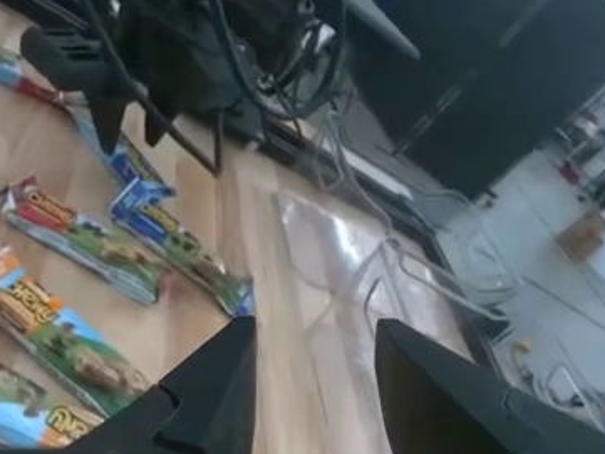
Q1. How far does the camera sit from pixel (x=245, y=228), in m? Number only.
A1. 0.53

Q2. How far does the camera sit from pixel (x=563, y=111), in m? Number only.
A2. 4.38

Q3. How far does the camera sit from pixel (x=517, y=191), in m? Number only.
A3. 4.89

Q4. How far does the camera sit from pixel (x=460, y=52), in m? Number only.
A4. 4.24

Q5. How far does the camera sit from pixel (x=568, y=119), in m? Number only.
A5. 4.44

